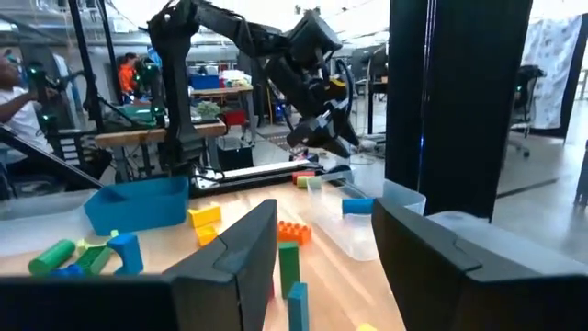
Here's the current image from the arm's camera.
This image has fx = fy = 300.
<question>Which one is more distant from the lens: the blue block at (357,207) or point (122,196)?</question>
<answer>Point (122,196).</answer>
<question>How far from the blue block at (357,207) is point (458,99)?</question>
<answer>Approx. 1.96 metres.</answer>
<question>Does point (426,31) appear deeper in the image than point (333,229)?</question>
<answer>Yep.</answer>
